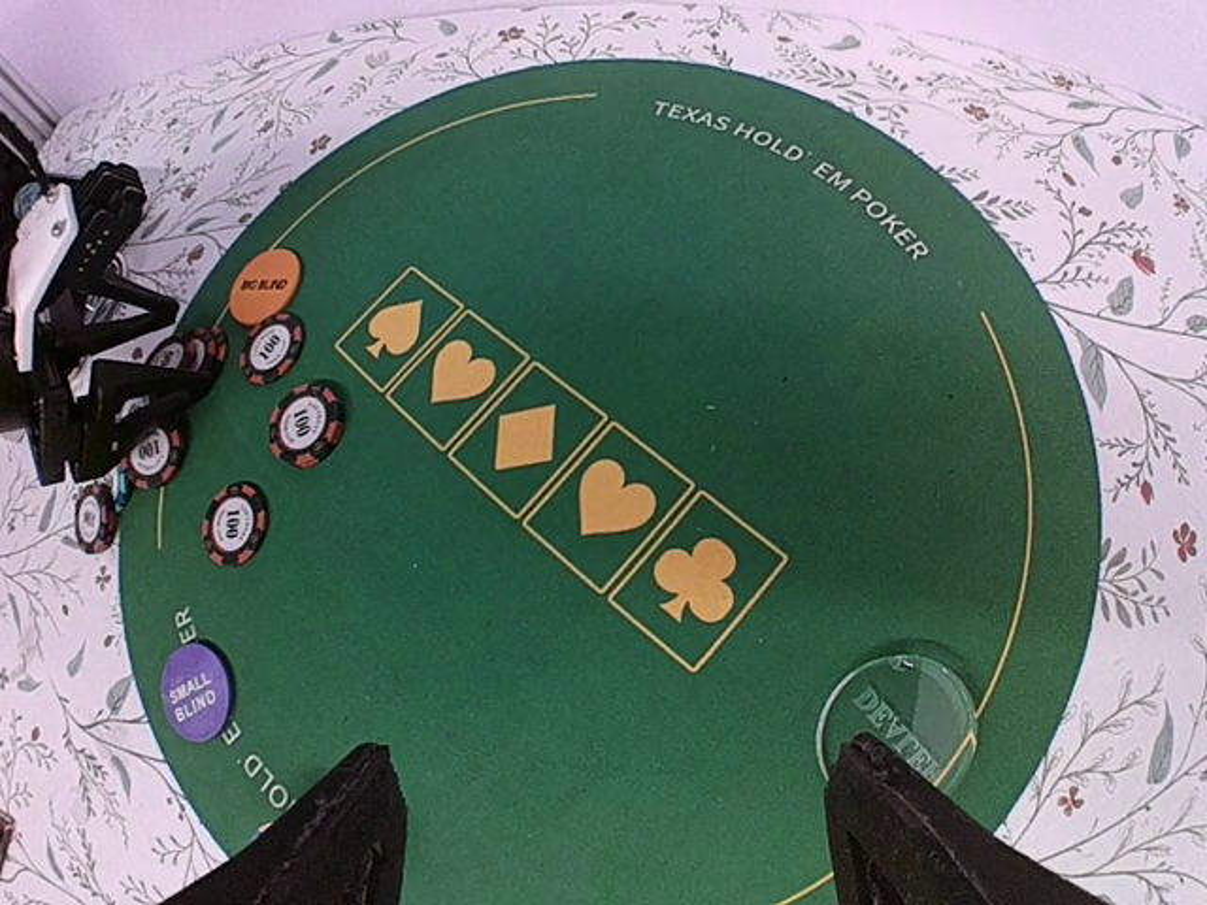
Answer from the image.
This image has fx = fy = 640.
Q: Counting pixel rows from the top of the image, which of the purple button seen at (x=195, y=689) or the card seen at (x=610, y=504) has the higher row index?
A: the purple button
Q: If this photo were printed on thin paper and viewed from the printed side, on which side would the purple button seen at (x=195, y=689) be: right or left?
A: left
Q: Reading the photo as a north-up map, which of the purple button seen at (x=195, y=689) or the orange BIG BLIND button seen at (x=266, y=287) would you reach first when walking in from its southern edge?
A: the purple button
Q: Which arrow key, right or left, moves a cursor on this image from the purple button seen at (x=195, y=689) toward the card seen at (x=610, y=504)?
A: right
Q: Would you be wrong to say the orange BIG BLIND button seen at (x=266, y=287) is in neither the centre nor the left of the picture?
A: yes
Q: To slide the orange BIG BLIND button seen at (x=266, y=287) toward the centre of the photo, which side of it should I push, right or left?
A: left
